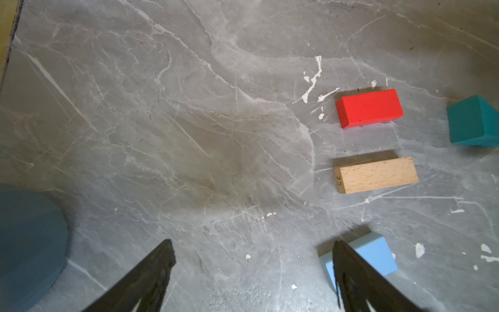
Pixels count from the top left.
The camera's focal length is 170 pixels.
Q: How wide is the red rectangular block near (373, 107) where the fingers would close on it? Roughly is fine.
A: approx. 0.03 m
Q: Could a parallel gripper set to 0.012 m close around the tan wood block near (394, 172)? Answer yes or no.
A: no
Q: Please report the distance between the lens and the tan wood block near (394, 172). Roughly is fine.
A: approx. 0.17 m
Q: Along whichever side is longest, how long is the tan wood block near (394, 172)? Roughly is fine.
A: approx. 0.08 m
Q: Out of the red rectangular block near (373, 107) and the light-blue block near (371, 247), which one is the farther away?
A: the red rectangular block
